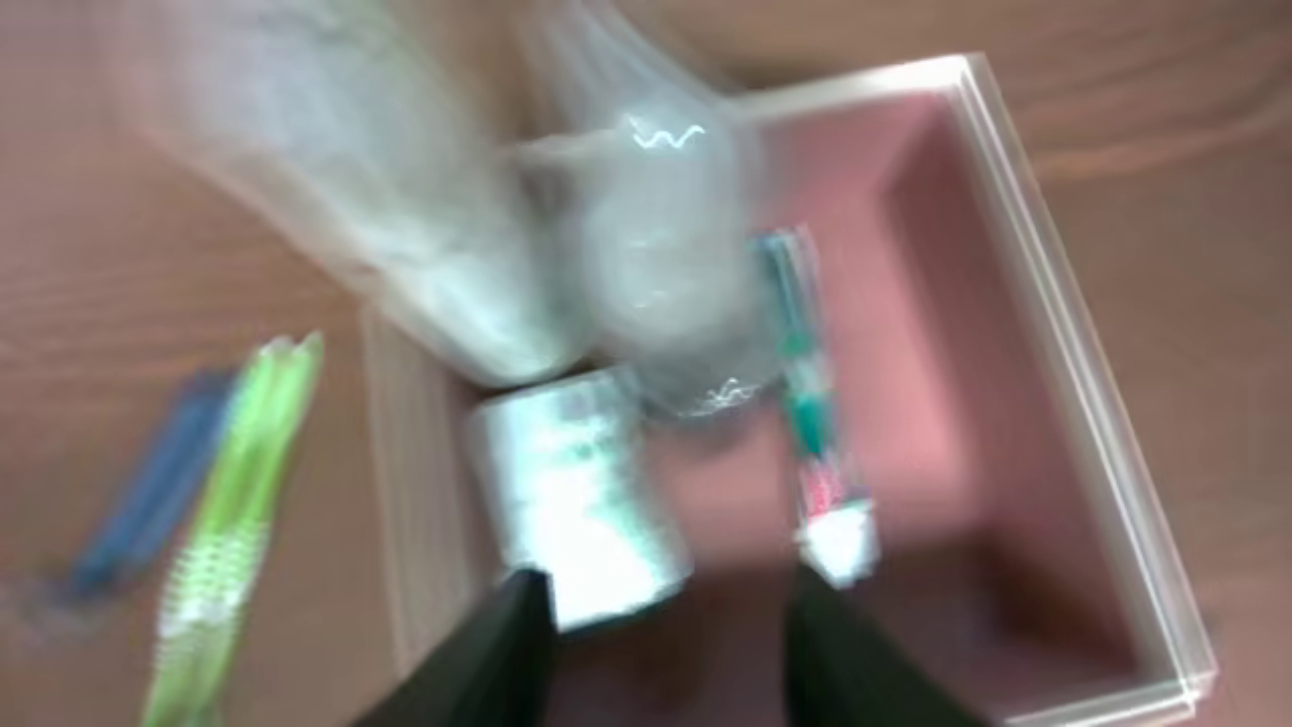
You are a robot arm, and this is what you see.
the razor at pixel x=140, y=503 actual length: 11 cm
the toothbrush at pixel x=231, y=536 or the white tube at pixel x=576, y=495 farther away: The toothbrush
